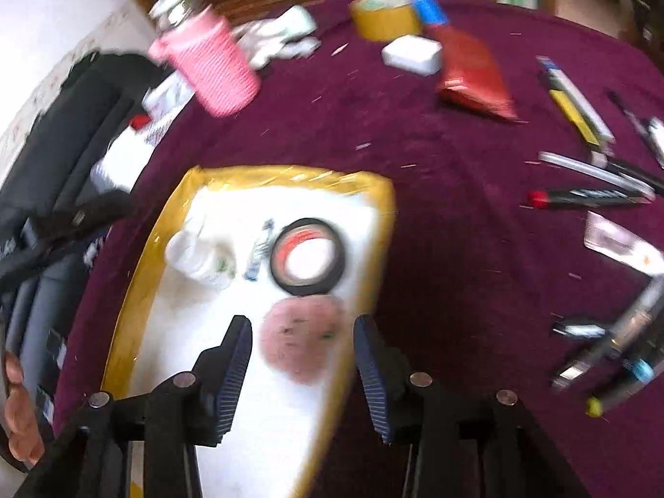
[request] Not the length, the width: how wide is the fuzzy pink ball? Give it in metres. Return JSON.
[reply] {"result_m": 0.049}
